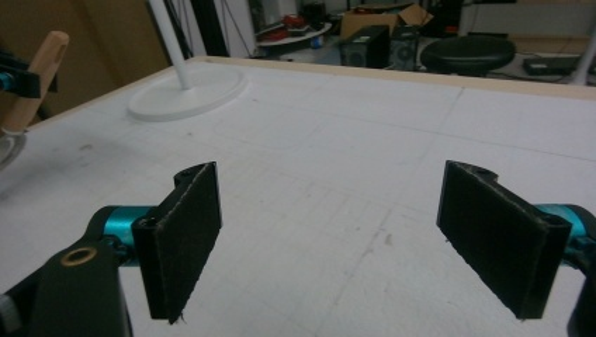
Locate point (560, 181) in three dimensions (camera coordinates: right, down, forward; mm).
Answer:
(219, 12, 253)

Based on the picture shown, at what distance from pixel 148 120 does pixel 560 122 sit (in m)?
0.54

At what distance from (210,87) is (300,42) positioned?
9.242 feet

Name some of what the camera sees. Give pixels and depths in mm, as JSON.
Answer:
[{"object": "handle", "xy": [48, 59], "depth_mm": 286}]

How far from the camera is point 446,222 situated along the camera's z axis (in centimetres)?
9.8

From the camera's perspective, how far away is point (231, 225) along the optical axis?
0.878 feet

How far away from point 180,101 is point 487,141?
0.44 metres

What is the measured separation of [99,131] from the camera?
18.75 inches

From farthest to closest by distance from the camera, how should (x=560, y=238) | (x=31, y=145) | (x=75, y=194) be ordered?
1. (x=31, y=145)
2. (x=75, y=194)
3. (x=560, y=238)

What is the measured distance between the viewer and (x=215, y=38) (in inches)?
59.18

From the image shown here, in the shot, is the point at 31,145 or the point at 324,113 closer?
the point at 324,113

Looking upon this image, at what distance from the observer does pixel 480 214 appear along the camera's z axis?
0.08m

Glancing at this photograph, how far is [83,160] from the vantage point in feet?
1.32

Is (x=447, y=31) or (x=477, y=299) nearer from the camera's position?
(x=477, y=299)

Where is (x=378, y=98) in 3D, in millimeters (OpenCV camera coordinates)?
(112, -96, 425)

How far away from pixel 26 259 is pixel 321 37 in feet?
10.64

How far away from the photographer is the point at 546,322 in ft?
0.56

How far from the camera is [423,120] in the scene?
0.36m
